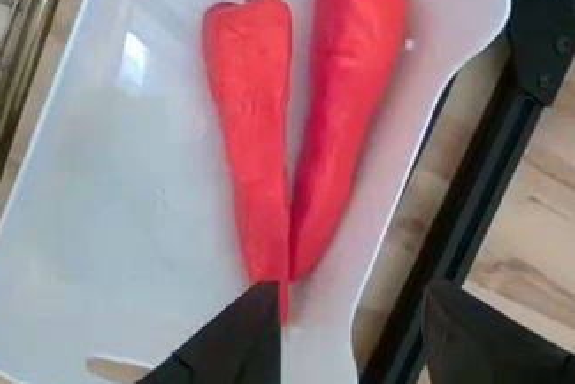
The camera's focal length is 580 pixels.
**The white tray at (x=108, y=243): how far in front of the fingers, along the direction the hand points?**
0.140 m.

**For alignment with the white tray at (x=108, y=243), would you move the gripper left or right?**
Left.

